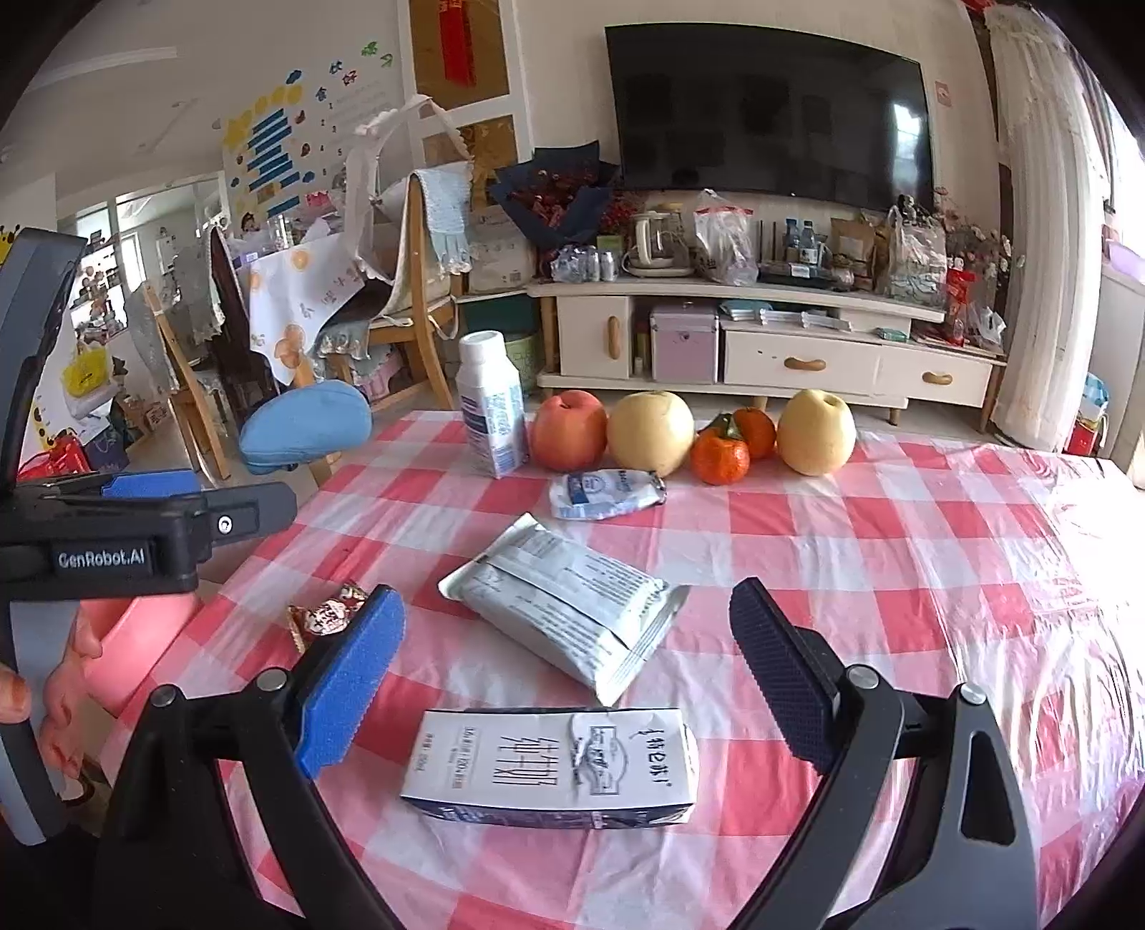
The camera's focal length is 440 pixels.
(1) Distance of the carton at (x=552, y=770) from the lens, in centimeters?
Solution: Maybe 16.0 centimeters.
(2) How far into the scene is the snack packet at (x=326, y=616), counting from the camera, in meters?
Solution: The camera is 0.250 meters from the snack packet at (x=326, y=616).
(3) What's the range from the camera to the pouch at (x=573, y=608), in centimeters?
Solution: That's 25.6 centimeters.
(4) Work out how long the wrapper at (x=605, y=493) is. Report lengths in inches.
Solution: Roughly 3.7 inches at its longest.
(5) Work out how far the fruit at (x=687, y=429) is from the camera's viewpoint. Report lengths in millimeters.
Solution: Estimated at 367 millimeters.
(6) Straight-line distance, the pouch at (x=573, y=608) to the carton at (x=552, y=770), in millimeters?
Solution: I'd say 108 millimeters.
